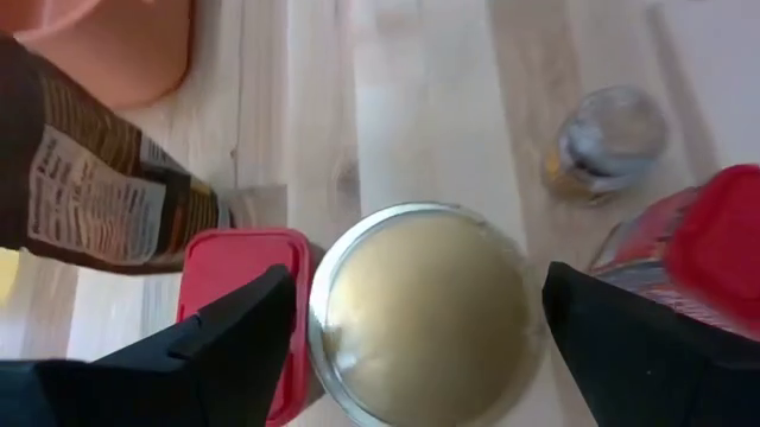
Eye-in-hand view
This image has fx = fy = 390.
Give me the in-plane correction for aiming the gripper at the dark brown packet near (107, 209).
124 mm left and 5 mm up
Looking down the gripper's axis, how far ahead of the tips is the dark brown packet?
52 mm
